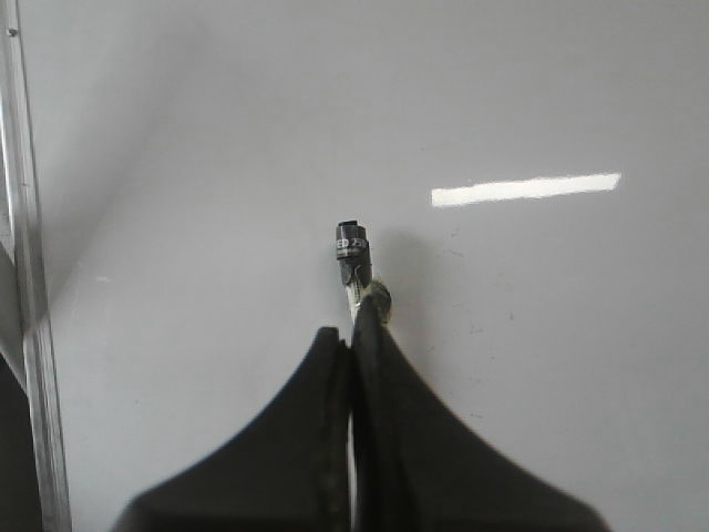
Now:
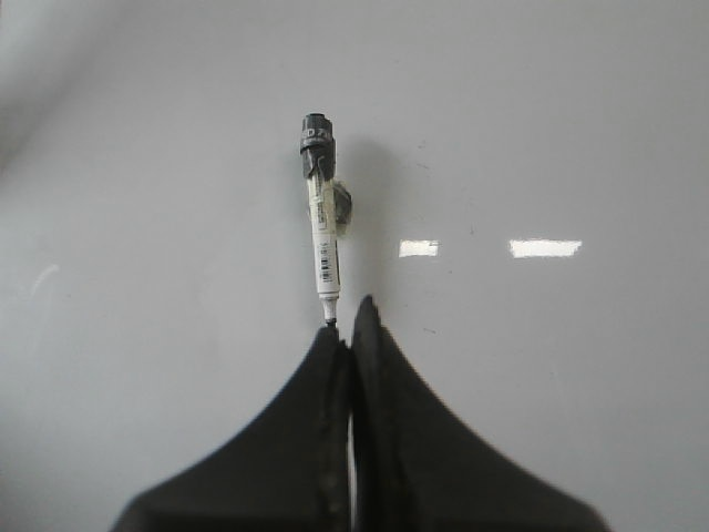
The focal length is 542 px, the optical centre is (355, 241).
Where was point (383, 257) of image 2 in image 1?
[426, 347]
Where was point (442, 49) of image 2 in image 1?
[467, 132]
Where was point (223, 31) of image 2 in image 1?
[247, 134]
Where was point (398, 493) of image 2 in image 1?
on the gripper
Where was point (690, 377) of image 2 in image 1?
out of view
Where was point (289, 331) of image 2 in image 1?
hidden
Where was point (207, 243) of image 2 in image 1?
[257, 345]
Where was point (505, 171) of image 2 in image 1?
[541, 253]
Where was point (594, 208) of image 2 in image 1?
[634, 284]
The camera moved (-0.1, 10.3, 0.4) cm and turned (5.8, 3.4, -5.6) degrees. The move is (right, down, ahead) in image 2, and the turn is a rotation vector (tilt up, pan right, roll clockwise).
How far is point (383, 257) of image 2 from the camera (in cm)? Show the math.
In image 1: (426, 347)
Lens distortion: small
Corrected for the turn = (426, 347) rotated by (-5.8, -3.4, 5.6) degrees = (381, 410)
Parallax in y = 410 - 257 = 153 px
Pixels from centre = 410 - 241 = 169 px
Depth = (focal length * move down - pixels from centre * move ahead) / parallax = (542 * 10.3 - 169 * 0.4) / 153 = (5582.6 - 67.6) / 153 = 5515 / 153 = 36.0 cm
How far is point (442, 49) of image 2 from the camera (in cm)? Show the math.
In image 1: (467, 132)
Lens distortion: small
Corrected for the turn = (467, 132) rotated by (-5.8, -3.4, 5.6) degrees = (440, 198)
Parallax in y = 198 - 49 = 149 px
Pixels from centre = 198 - 241 = -43 px
Depth = (focal length * move down - pixels from centre * move ahead) / parallax = (542 * 10.3 - (-43) * 0.4) / 149 = (5582.6 - (-17.2)) / 149 = 5599.8 / 149 = 37.6 cm
